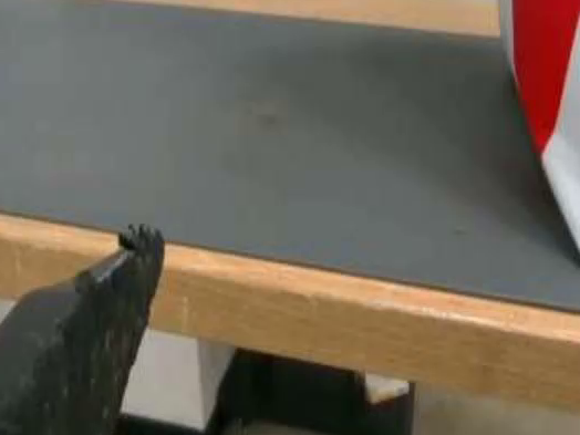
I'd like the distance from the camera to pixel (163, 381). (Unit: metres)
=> Estimated at 1.199 m.
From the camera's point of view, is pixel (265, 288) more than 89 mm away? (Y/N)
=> Y.
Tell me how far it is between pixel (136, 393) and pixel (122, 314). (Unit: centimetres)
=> Approximately 119.4 cm.
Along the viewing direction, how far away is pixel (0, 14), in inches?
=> It's 22.7 in away.
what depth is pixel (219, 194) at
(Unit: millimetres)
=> 277 mm, roughly.
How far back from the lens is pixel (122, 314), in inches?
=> 4.4 in from the camera.
